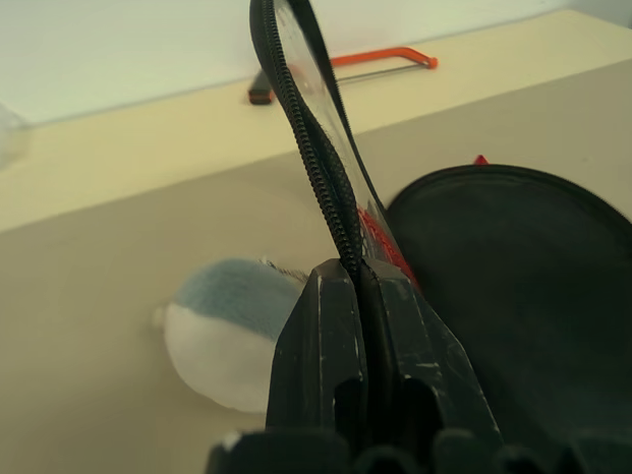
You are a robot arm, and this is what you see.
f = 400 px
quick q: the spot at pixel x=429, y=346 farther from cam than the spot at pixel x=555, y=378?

no

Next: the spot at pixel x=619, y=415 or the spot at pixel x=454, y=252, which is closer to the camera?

spot at pixel x=619, y=415

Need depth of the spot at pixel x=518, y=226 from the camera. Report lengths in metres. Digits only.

0.305

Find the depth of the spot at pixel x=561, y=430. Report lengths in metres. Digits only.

0.203

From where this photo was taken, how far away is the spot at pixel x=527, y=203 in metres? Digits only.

0.320

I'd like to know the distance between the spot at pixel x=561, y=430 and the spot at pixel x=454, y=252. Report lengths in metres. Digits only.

0.128

